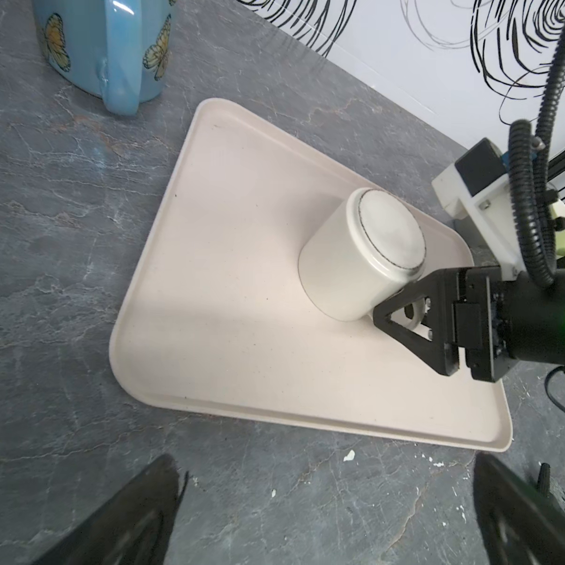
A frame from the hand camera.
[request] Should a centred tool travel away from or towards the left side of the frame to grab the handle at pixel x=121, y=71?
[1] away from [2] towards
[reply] 2
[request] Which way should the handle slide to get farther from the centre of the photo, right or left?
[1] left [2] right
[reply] 1
